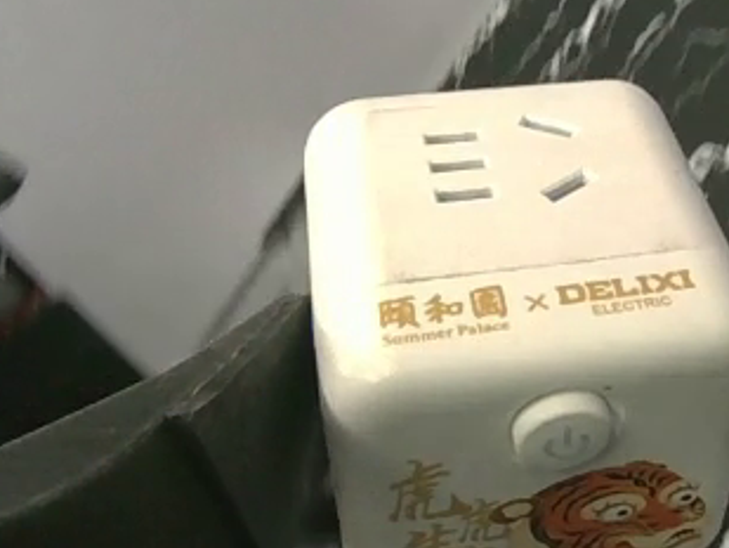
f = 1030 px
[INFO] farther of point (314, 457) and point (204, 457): Point (314, 457).
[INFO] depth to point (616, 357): 12.1 centimetres.
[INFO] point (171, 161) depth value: 81.1 centimetres.
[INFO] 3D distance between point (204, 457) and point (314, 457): 4.4 centimetres.
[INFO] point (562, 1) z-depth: 67.0 centimetres.
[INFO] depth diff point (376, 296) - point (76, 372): -20.3 centimetres.
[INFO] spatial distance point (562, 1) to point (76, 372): 45.4 centimetres.
